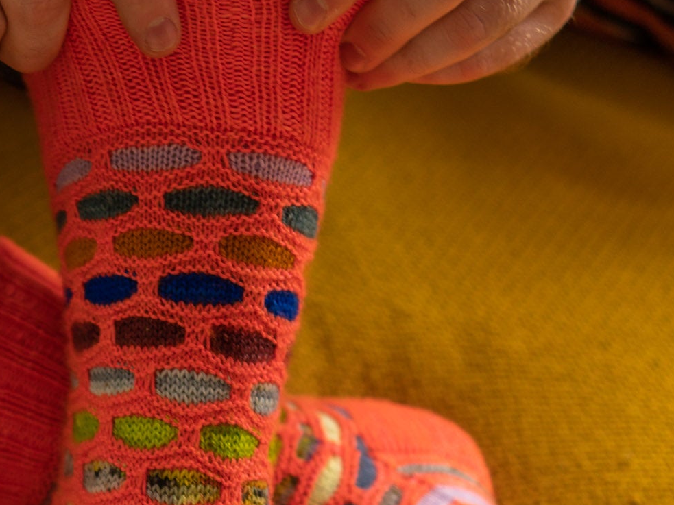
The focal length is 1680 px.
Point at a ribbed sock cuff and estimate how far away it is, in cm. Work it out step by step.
Pixel: (194, 81)
Opposite edges: (30, 88), (341, 71)
Size in pixels = sqrt((341 - 30)**2 + (88 - 71)**2) = 311 px
Actual size ~ 9.5 cm
Distance from the camera = focal length * actual size / size in pixels = 1680 * 9.5 / 311 = 51.3 cm
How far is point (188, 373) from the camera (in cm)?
51.3
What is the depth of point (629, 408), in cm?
69.6
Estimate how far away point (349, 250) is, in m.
0.74
